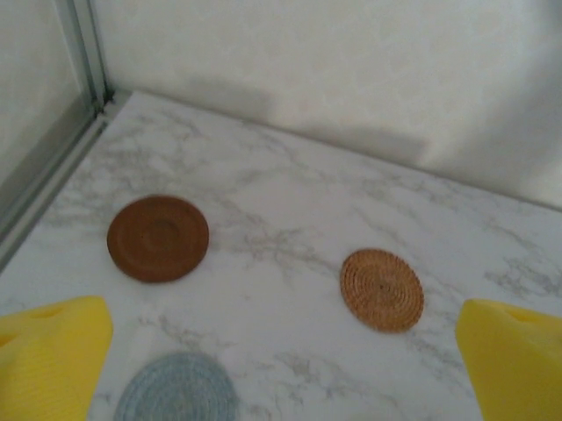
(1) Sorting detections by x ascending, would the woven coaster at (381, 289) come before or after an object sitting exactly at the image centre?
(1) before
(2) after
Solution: 2
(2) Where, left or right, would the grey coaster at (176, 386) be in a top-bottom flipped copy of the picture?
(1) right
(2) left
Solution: 2
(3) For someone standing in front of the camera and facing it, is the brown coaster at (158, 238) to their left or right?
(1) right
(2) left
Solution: 1
